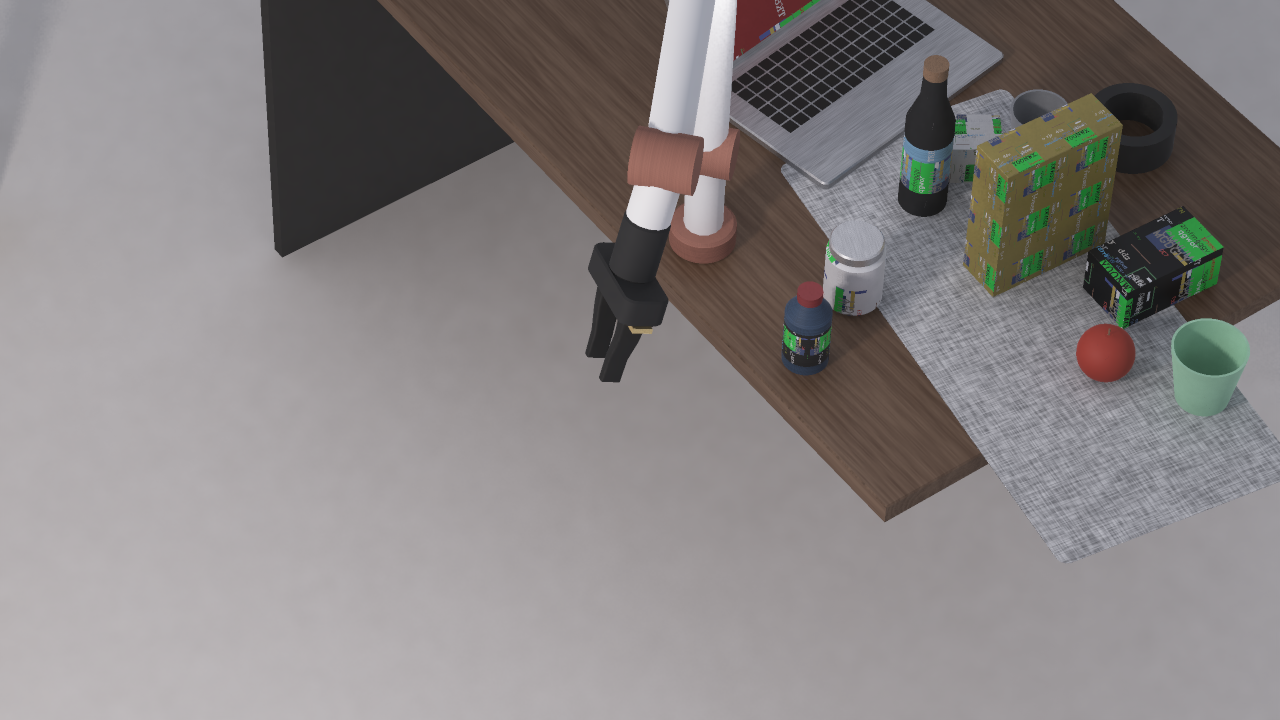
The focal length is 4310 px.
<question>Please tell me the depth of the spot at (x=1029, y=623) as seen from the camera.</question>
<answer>approximately 5.76 m</answer>
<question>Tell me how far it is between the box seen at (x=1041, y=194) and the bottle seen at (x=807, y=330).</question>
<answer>approximately 0.32 m</answer>
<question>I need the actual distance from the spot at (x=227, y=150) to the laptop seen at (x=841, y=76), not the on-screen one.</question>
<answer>approximately 1.26 m</answer>
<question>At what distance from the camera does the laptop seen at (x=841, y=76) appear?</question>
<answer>approximately 5.38 m</answer>
